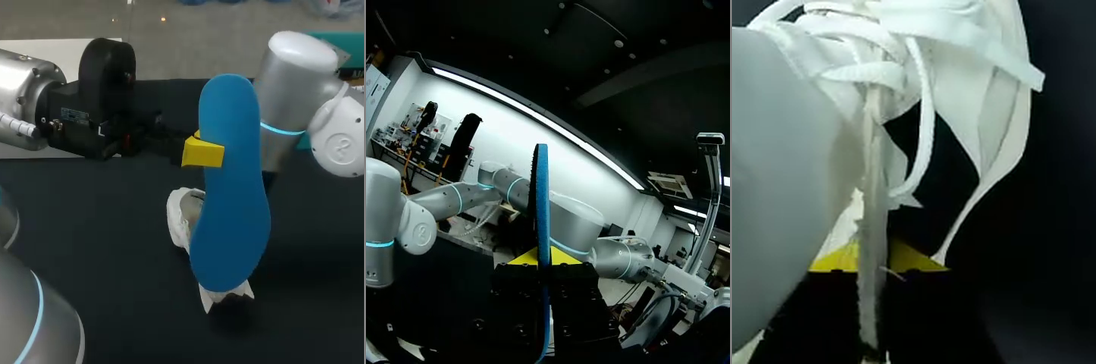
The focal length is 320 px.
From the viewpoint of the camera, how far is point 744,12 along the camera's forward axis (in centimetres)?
22.4

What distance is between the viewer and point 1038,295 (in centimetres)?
21.5

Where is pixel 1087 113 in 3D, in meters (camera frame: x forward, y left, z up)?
(0.183, -0.117, 0.040)

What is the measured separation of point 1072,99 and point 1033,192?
6.6cm

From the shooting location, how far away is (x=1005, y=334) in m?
0.228

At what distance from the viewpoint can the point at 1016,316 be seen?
0.223 meters

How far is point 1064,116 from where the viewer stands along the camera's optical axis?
0.614 ft

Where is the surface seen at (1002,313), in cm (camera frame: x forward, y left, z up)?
(22.5, -7.0, -10.4)

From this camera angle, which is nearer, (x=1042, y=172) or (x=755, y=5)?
(x=1042, y=172)

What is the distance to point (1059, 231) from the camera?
203 mm

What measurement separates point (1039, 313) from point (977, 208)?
104 millimetres

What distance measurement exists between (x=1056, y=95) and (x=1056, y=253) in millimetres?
109

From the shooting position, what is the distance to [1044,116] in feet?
0.624

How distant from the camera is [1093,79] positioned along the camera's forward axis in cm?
17.7

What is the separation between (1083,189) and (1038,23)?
0.376 feet

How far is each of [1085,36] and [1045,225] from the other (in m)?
0.130

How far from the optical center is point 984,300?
225mm

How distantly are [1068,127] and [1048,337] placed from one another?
0.166 m

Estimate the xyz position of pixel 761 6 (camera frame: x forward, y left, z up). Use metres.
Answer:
(0.219, 0.132, 0.150)
